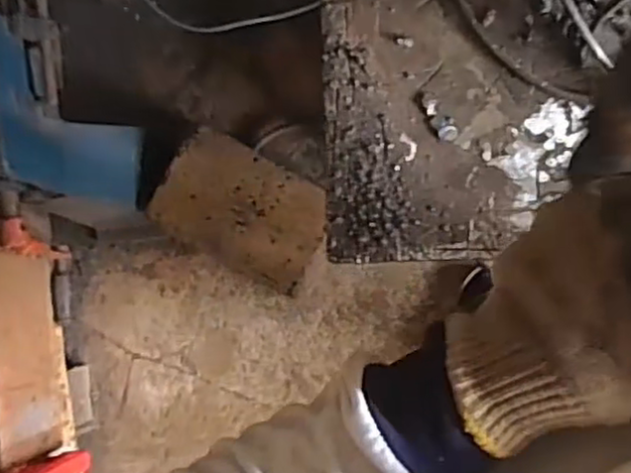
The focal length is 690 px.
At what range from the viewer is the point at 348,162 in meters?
0.410

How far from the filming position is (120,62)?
54.15 inches

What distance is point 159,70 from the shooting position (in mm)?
1397

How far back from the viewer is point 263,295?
1.363 metres

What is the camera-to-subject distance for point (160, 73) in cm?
139.9

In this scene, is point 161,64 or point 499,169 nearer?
point 499,169

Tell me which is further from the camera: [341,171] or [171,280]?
[171,280]

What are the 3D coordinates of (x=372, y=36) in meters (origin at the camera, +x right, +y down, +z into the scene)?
(0.035, -0.119, 0.411)

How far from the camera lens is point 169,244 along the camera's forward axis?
1387mm

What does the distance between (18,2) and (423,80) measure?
911 mm

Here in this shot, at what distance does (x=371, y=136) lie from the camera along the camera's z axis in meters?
0.409

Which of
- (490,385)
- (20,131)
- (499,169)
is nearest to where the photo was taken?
(490,385)

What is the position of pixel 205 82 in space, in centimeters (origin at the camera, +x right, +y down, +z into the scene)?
(-20.2, -29.6, 138.4)

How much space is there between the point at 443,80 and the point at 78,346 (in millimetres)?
1204

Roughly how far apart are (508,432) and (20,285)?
112.2 centimetres

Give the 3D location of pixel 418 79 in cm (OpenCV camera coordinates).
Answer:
(6.2, -9.3, 40.6)

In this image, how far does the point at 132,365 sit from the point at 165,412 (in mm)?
114

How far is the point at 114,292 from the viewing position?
4.695 ft

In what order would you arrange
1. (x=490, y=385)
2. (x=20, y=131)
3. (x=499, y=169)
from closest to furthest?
(x=490, y=385) → (x=499, y=169) → (x=20, y=131)

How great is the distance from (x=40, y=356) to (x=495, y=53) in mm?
1098

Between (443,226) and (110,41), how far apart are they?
111.1cm

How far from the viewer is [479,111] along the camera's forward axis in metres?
0.397

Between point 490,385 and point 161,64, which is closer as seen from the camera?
point 490,385
